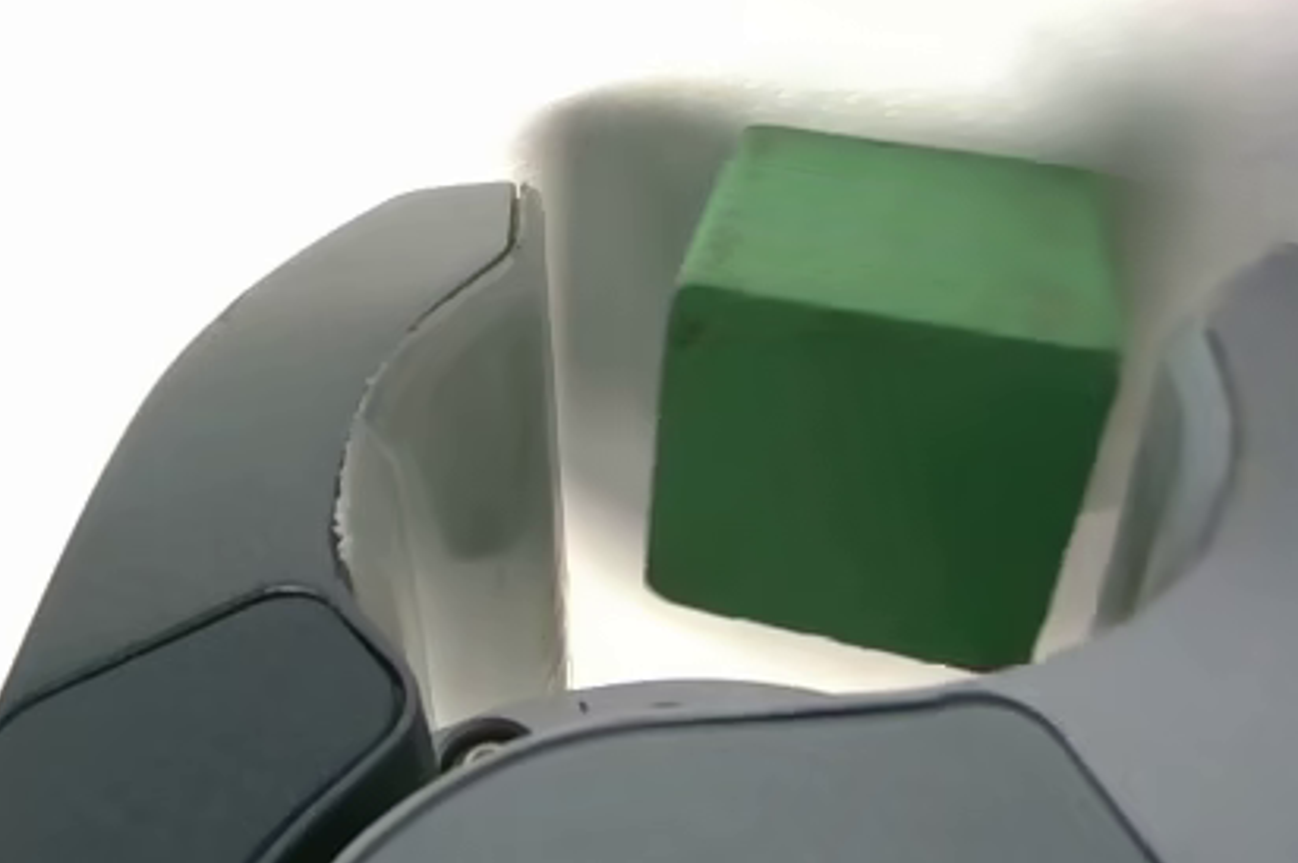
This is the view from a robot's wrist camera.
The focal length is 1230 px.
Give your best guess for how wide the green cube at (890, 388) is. about 0.038 m
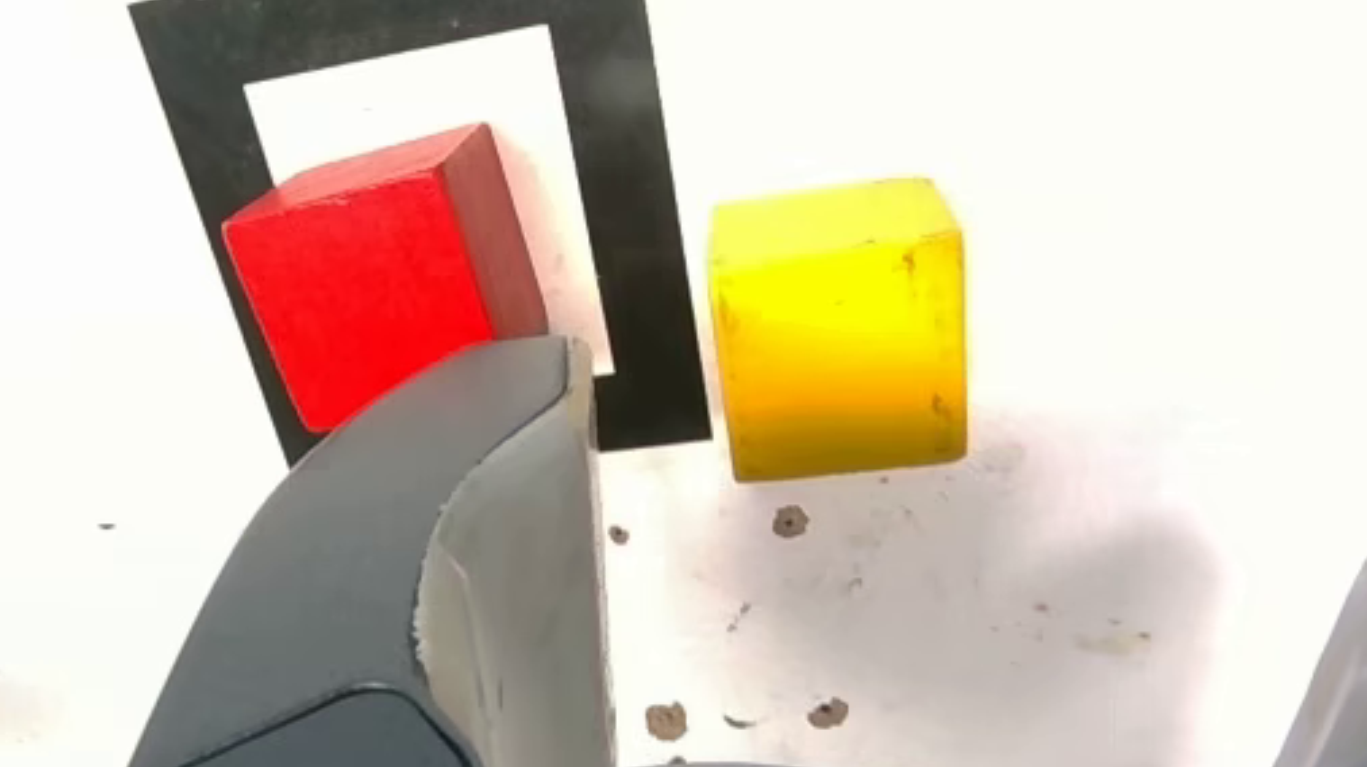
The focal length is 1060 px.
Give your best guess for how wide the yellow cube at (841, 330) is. about 0.039 m
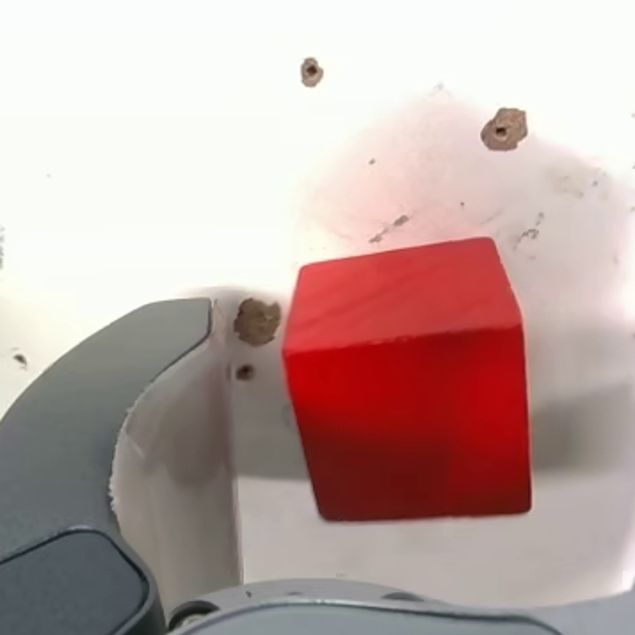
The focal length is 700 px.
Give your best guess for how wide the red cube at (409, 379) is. about 0.039 m
